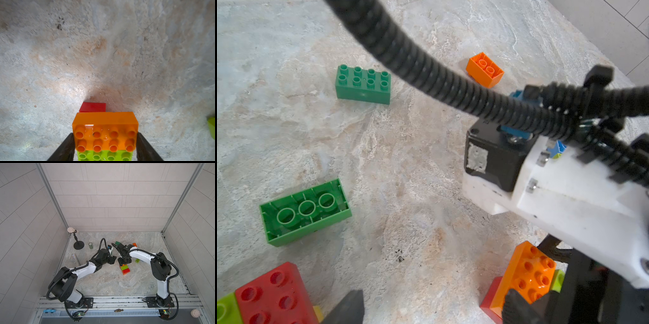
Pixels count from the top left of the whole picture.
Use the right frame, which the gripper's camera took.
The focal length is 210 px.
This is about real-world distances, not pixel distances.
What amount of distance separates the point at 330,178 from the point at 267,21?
23.8cm

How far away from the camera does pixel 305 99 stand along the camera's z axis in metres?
0.252

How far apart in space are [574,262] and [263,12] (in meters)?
0.433

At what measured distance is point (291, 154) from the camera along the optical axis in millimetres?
216

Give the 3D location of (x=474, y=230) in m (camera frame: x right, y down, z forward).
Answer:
(0.044, 0.069, 0.223)

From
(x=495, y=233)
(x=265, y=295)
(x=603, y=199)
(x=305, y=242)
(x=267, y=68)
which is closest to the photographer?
(x=603, y=199)

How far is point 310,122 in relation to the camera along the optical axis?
239 mm

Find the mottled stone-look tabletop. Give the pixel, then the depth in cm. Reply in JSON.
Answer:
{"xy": [236, 124], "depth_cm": 21.9}

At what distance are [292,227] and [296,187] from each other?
0.141 ft

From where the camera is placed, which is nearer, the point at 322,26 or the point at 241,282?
the point at 241,282

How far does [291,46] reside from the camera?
0.286m

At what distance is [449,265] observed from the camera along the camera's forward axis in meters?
0.200

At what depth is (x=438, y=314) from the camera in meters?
0.178

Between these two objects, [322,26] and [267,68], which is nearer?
[267,68]

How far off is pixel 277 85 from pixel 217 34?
102 millimetres

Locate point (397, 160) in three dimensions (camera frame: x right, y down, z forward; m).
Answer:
(-0.040, -0.001, 0.242)

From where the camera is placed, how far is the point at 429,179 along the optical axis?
0.785ft

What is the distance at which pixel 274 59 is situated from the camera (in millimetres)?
268
